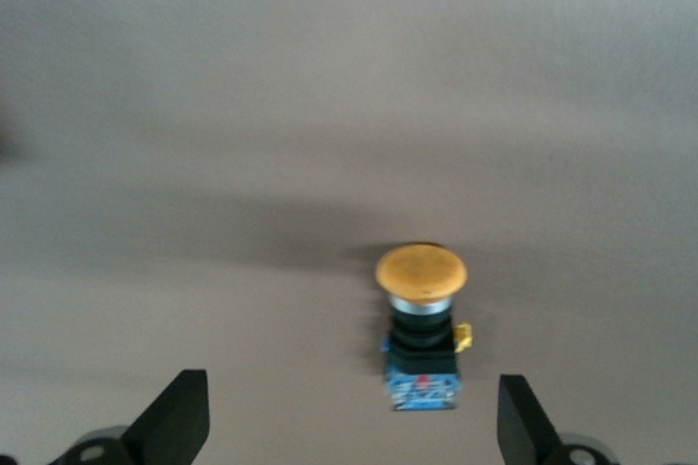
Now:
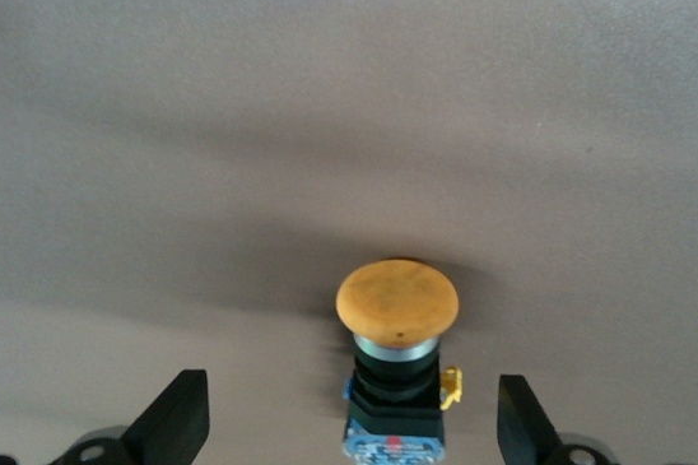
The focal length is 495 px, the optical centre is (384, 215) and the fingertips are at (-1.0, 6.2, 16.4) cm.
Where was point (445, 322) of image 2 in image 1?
[456, 284]
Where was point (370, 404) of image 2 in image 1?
[403, 350]
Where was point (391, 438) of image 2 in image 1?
[421, 377]
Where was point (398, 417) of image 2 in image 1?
[425, 359]
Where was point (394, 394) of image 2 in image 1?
[422, 341]
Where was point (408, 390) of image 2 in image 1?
[432, 337]
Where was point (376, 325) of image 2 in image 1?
[406, 287]
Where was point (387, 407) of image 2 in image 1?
[417, 352]
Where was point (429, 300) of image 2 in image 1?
[445, 269]
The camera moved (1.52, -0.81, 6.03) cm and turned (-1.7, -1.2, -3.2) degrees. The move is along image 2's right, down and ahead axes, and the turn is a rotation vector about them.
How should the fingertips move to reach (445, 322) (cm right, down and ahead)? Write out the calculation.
Match in image 1: (456, 284)
Lens distortion: small
With the camera's turn undone = (456, 284) rotated by (1.7, 1.2, 3.2) degrees = (463, 273)
Disparity in y = 273 - 322 = -49 px
Pixels from centre = 273 - 215 = 58 px
Depth = (focal length * move down - pixels from centre * move ahead) / disparity = (495 * (-0.81) - 58 * 6.03) / (-49) = (-400.95 - 349.74) / (-49) = -750.69 / (-49) = 15.3 cm
Right of the camera = (x - centre x) * depth / focal length = (445 - 384) * 15.3 / 495 = 1.9 cm
Down from the camera = (y - centre y) * depth / focal length = (322 - 215) * 15.3 / 495 = 3.3 cm
Offset = (right, down, depth) - fingertips = (1.9, 3.3, 15.3) - (-1.0, 6.2, 16.4) = (2.9, -2.9, -1.1) cm
Between the fingers? no
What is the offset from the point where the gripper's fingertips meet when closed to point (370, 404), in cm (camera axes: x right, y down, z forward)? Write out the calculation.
Match in image 1: (403, 350)
Lens distortion: small
With the camera's turn undone = (403, 350) rotated by (1.7, 1.2, 3.2) degrees = (406, 336)
Disparity in y = 336 - 404 = -68 px
Pixels from centre = 336 - 215 = 121 px
Depth = (focal length * move down - pixels from centre * move ahead) / disparity = (495 * (-0.81) - 121 * 6.03) / (-68) = (-400.95 - 729.63) / (-68) = -1130.58 / (-68) = 16.6 cm
Right of the camera = (x - centre x) * depth / focal length = (370 - 384) * 16.6 / 495 = -0.5 cm
Down from the camera = (y - centre y) * depth / focal length = (404 - 215) * 16.6 / 495 = 6.3 cm
Offset = (right, down, depth) - fingertips = (-0.5, 6.3, 16.6) - (-1.0, 6.2, 16.4) = (0.5, 0.1, 0.2) cm
Between the fingers? yes
